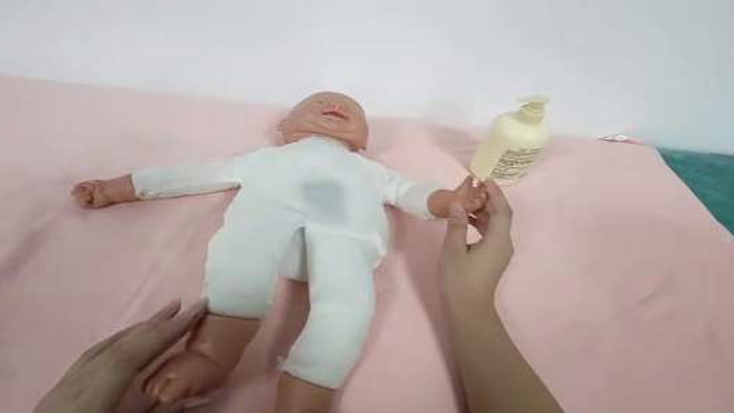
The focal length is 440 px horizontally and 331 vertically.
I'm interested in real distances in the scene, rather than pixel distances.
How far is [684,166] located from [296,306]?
2.327 ft

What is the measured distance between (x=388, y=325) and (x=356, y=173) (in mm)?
195

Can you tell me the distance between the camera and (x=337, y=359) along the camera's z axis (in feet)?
1.203

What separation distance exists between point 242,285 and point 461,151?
0.424 metres

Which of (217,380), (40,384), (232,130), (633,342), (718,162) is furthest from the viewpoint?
(718,162)

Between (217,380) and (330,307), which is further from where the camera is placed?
(330,307)

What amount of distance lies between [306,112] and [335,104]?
1.48 inches

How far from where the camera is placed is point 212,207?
0.501m

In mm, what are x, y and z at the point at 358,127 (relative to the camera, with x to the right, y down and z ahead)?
(-11, -126, 518)

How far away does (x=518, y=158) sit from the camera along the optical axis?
0.547 metres

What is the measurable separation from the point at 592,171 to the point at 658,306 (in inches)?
10.24

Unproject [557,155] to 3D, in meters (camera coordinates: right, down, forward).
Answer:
(0.296, -0.105, 0.676)

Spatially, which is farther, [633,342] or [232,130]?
[232,130]

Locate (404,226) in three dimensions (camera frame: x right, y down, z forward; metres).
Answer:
(0.041, 0.027, 0.514)

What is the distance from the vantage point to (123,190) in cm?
46.1

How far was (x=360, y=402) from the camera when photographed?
37.5 centimetres

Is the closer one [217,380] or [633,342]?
[217,380]

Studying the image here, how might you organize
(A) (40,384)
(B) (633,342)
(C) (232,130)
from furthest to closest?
(C) (232,130)
(B) (633,342)
(A) (40,384)

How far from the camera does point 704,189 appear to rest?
2.310 ft

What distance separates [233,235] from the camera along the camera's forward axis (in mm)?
351

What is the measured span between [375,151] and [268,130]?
16.2 cm

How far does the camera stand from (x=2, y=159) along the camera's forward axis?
1.630ft

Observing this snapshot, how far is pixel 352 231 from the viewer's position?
1.403 ft
